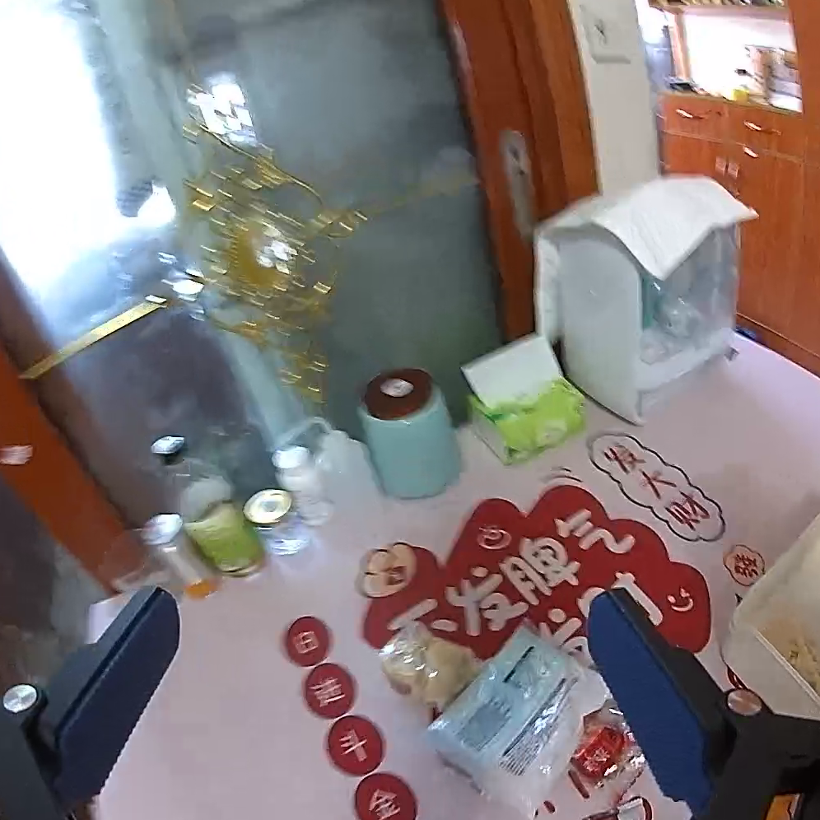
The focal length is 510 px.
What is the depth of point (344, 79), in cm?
44.3
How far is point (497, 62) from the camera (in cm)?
47.3
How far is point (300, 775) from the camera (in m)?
0.392
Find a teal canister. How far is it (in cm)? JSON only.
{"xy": [410, 437], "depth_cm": 56.6}
